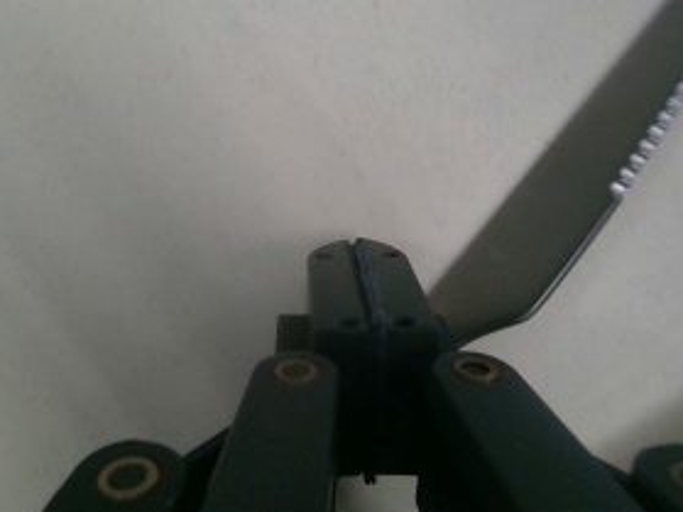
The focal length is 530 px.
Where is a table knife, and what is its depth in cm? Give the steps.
Position in the image: (581, 170)
Edges: (571, 121), (636, 173)
Size in the image = sqrt((636 - 571)**2 + (173 - 121)**2) = 83 px
Real size ~ 1.7 cm
Depth = focal length * real size / size in the image = 530 * 1.7 / 83 = 10.9 cm
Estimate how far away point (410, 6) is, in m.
0.112
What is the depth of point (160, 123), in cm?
11.7
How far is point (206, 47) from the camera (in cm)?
11.6
